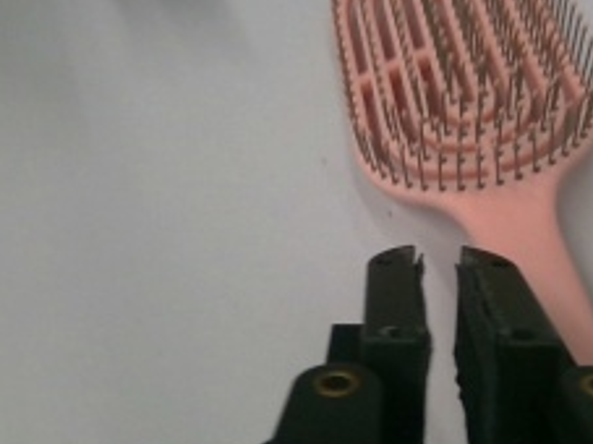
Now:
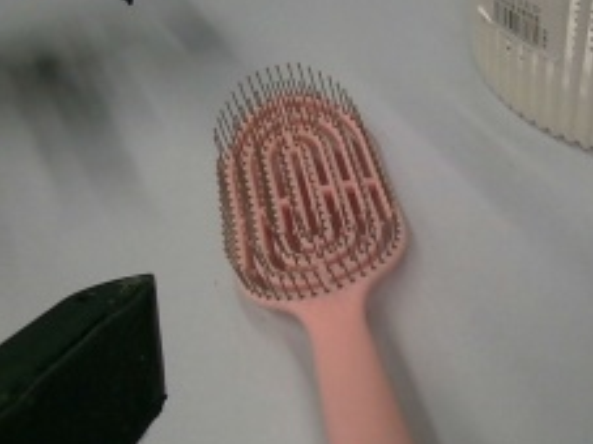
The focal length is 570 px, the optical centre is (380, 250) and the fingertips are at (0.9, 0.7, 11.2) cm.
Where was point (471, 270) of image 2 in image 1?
out of view
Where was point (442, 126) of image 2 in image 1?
out of view
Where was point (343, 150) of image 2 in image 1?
out of view
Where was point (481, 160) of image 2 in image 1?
out of view
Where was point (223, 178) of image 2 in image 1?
[337, 17]
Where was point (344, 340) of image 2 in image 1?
[529, 252]
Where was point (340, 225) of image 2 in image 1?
[508, 92]
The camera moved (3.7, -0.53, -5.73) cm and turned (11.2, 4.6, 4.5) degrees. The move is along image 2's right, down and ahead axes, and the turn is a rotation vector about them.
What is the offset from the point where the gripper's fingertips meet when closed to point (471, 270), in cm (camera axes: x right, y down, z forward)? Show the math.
Same point in image 1: out of view, so can't triangulate
Depth: about 22.3 cm
Right of the camera = (x - centre x) * depth / focal length = (471 - 380) * 22.3 / 570 = 3.6 cm
Down from the camera = (y - centre y) * depth / focal length = (270 - 250) * 22.3 / 570 = 0.8 cm
From the fingertips = (right, down, depth) - fingertips = (3.6, 0.8, 22.3) - (0.9, 0.7, 11.2) = (2.7, 0.1, 11.1) cm
Between the fingers? no
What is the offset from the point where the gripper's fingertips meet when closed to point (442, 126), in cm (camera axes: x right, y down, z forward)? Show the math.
Same point in image 1: out of view, so can't triangulate
Depth: about 27.4 cm
Right of the camera = (x - centre x) * depth / focal length = (442 - 380) * 27.4 / 570 = 3.0 cm
Down from the camera = (y - centre y) * depth / focal length = (126 - 250) * 27.4 / 570 = -6.0 cm
From the fingertips = (right, down, depth) - fingertips = (3.0, -6.0, 27.4) - (0.9, 0.7, 11.2) = (2.1, -6.7, 16.2) cm
Between the fingers? no
